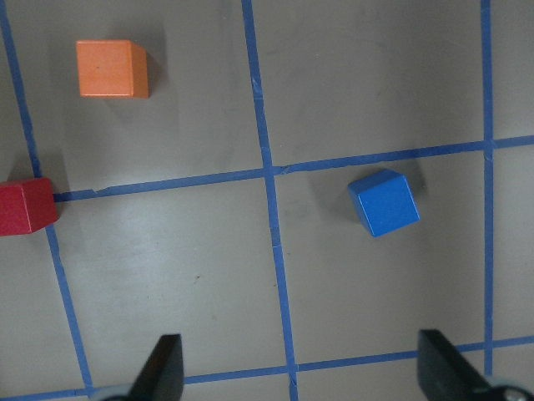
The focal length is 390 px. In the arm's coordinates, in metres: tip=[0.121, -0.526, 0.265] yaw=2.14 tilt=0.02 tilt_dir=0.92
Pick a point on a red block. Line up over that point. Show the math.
Red block: pixel (28, 210)
Where the gripper would land: (278, 219)
Gap right in the picture: about -0.245 m
Gap up in the picture: about 0.022 m
Picture right, in the arm's axes = (cos(yaw), sin(yaw)) = (cos(2.14), sin(2.14)) = (-0.539, 0.842)
Picture up, in the arm's axes = (-sin(yaw), cos(yaw)) = (-0.842, -0.539)
Move = gap right * picture right + gap up * picture up = -0.245 * (-0.539, 0.842) + 0.022 * (-0.842, -0.539) = (0.114, -0.218) m
Target = tip + move = (0.121, -0.526) + (0.114, -0.218) = (0.235, -0.744) m
Distance to move = sqrt(0.114^2 + (-0.218)^2) = 0.246 m
Lined up to begin with (within 0.02 m)? 0.246 >= 0.02, so no
